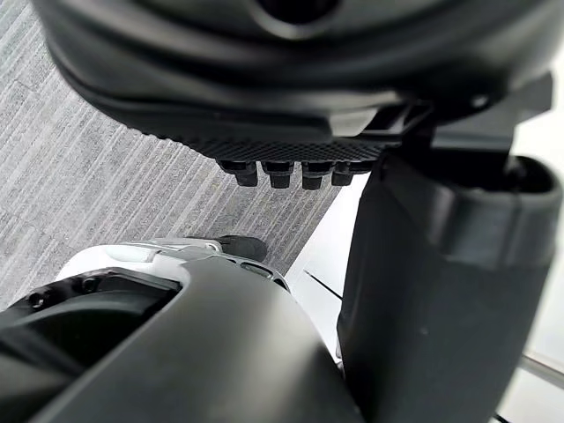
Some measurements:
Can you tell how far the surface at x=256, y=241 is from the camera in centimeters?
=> 58.8 centimetres
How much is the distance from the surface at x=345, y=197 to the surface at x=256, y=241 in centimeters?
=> 22.1 centimetres
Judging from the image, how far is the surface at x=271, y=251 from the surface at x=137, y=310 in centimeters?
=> 53.5 centimetres
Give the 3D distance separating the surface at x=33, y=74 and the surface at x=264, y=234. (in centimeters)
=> 52.4 centimetres
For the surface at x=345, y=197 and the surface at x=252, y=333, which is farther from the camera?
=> The surface at x=345, y=197
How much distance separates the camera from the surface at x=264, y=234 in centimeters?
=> 59.6 centimetres
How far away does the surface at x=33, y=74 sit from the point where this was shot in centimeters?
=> 46.7 centimetres
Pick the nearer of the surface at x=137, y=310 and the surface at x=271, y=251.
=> The surface at x=137, y=310
